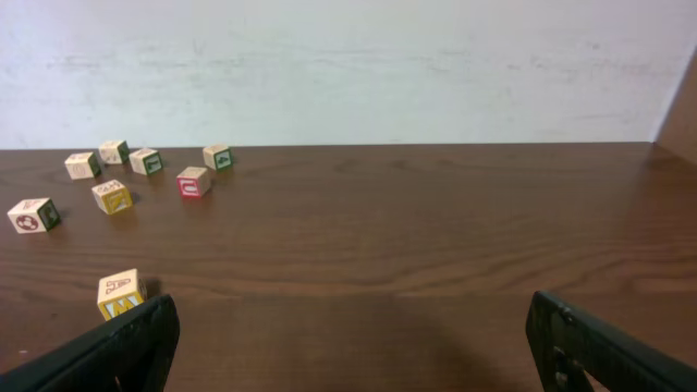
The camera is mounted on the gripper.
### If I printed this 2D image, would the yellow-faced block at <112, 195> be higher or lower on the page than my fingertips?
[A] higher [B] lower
[A]

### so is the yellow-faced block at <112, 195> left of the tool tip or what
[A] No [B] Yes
[B]

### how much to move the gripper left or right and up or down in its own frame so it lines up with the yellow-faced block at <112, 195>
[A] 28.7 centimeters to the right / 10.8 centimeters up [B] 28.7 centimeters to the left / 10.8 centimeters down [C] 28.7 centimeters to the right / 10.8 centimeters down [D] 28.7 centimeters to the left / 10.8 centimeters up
[B]

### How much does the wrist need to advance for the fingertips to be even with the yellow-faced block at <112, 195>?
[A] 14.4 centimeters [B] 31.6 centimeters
[B]

